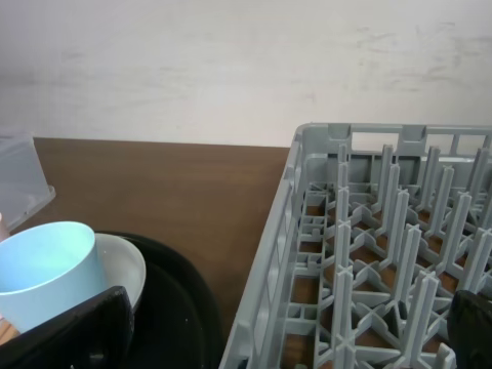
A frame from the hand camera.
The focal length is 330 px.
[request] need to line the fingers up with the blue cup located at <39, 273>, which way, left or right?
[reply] left
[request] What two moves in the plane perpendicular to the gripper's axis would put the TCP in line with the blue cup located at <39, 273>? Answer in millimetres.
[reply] 201 mm to the left; 105 mm down
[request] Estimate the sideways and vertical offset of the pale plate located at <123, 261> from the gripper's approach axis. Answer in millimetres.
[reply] 178 mm to the left; 152 mm down
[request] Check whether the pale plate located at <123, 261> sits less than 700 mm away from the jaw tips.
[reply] yes
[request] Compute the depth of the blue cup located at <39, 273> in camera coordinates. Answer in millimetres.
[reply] roughly 266 mm
